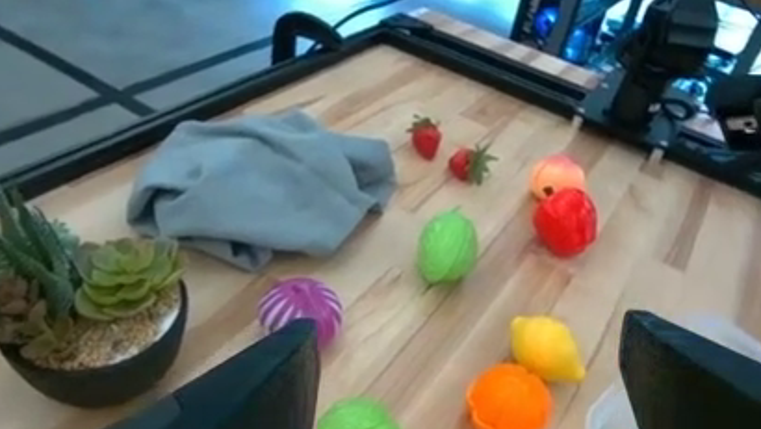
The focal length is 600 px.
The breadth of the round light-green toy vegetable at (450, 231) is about 5cm.
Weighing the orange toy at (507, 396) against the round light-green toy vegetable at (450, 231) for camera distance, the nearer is the orange toy.
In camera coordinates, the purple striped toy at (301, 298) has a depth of 40cm.
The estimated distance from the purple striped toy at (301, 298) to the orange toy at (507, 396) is 15cm.
